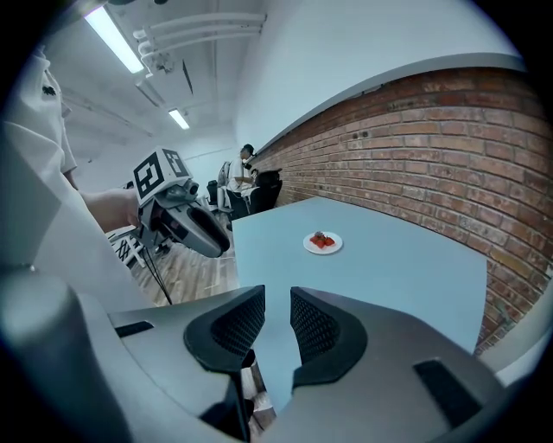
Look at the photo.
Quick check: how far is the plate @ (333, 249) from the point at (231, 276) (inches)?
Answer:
Going straight from the plate @ (333, 249) to the point at (231, 276) covers 53.5 inches.
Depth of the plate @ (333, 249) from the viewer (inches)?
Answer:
Measured from the camera, the plate @ (333, 249) is 17.0 inches away.
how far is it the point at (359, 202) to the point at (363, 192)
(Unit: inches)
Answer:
Straight-line distance, the point at (359, 202) to the point at (363, 192): 3.1 inches.
